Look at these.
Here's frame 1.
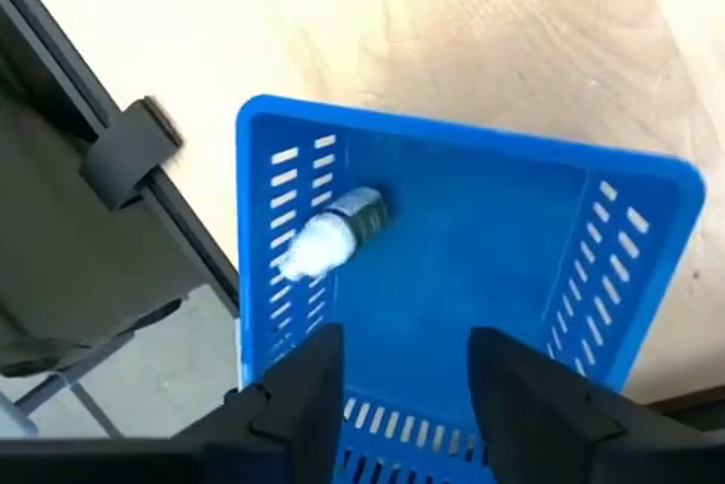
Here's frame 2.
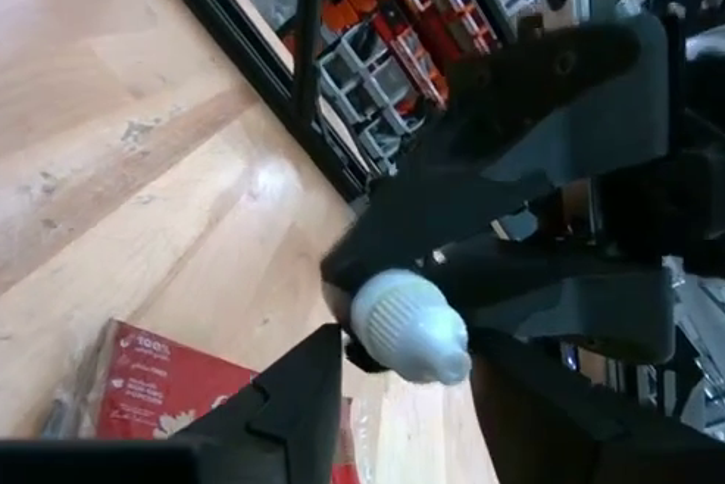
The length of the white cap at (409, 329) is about 2.4 centimeters.
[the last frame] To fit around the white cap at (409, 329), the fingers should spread 1.7 centimeters.
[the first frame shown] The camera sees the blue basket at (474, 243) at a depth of 18.5 centimeters.
